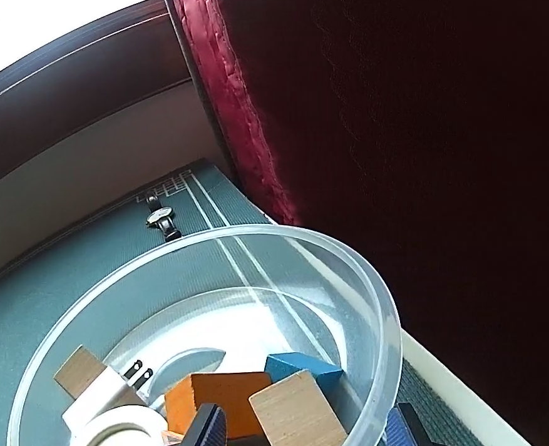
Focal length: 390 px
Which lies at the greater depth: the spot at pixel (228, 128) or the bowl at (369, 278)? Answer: The spot at pixel (228, 128)
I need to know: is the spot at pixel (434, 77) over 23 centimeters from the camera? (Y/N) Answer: Y
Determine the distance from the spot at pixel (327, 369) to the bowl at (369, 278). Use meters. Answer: Approximately 0.051 meters
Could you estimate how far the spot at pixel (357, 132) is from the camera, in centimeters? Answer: Approximately 33.8 centimeters
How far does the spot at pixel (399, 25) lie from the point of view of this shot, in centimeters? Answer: Approximately 30.9 centimeters
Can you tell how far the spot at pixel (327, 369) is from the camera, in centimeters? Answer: Approximately 17.6 centimeters
